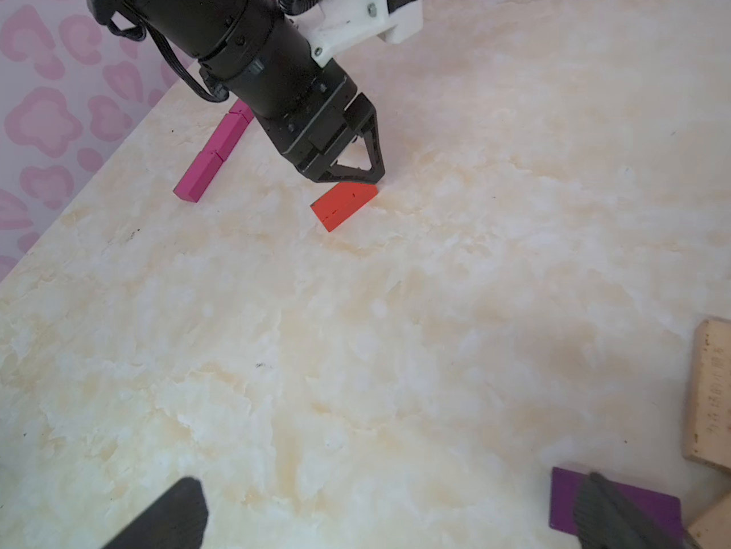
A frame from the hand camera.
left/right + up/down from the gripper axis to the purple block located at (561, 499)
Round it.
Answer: 10 centimeters to the right and 11 centimeters down.
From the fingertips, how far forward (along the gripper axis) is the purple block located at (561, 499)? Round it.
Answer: 8 centimeters.
